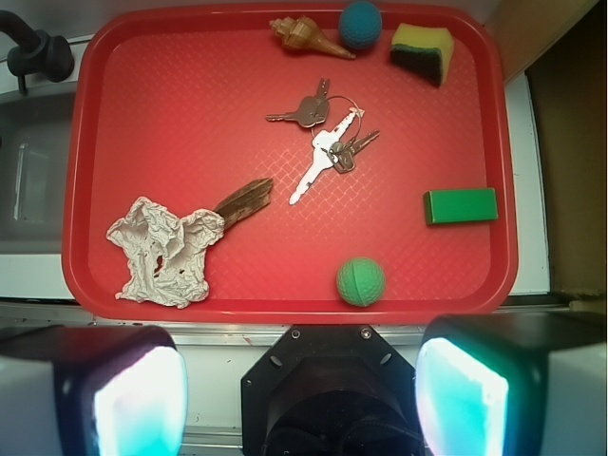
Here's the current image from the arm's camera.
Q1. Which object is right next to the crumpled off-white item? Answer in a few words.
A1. A piece of brown wood

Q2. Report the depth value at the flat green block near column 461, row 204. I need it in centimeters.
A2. 27.5 cm

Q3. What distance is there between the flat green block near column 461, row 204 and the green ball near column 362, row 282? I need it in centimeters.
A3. 11.6 cm

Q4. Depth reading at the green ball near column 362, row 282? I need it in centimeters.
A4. 25.7 cm

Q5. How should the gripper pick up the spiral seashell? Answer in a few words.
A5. Gently, around its wider end

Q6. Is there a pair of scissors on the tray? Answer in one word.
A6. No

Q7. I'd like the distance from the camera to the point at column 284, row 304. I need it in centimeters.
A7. 27.7 cm

